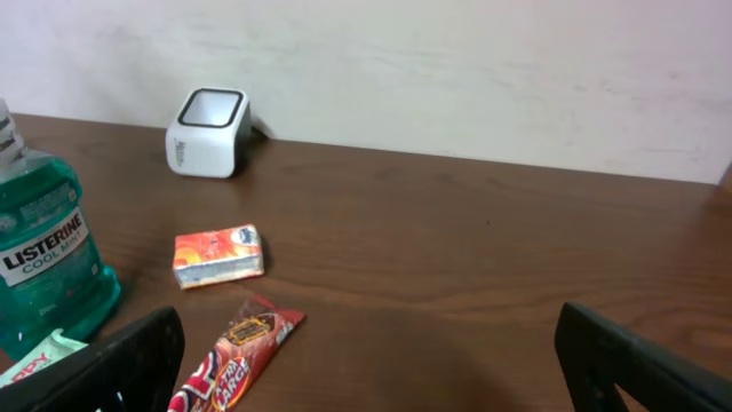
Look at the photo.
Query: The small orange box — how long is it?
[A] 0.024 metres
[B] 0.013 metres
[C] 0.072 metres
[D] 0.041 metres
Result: C
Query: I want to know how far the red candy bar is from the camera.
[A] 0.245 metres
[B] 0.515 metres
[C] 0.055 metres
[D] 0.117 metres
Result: A
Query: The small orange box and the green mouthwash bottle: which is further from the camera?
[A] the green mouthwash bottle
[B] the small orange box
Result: B
